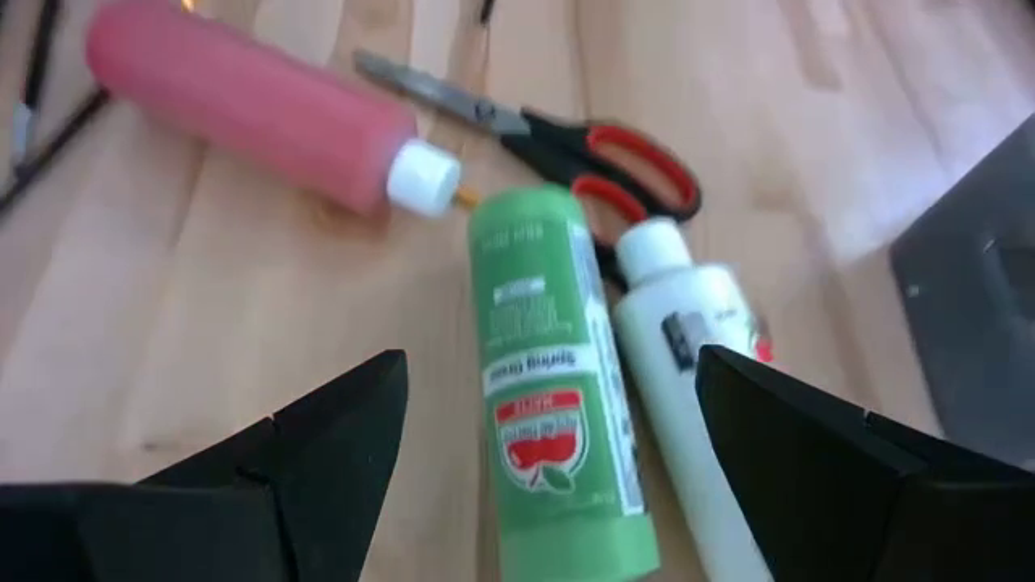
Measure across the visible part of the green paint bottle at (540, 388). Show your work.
Actual size ≈ 4.5 cm
Opposite edges: (484, 395), (619, 379)
Size in the image = sqrt((619 - 484)^2 + (395 - 379)^2) = 136 px
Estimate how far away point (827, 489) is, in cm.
6.9
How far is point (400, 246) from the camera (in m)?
0.240
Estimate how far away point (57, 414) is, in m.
0.189
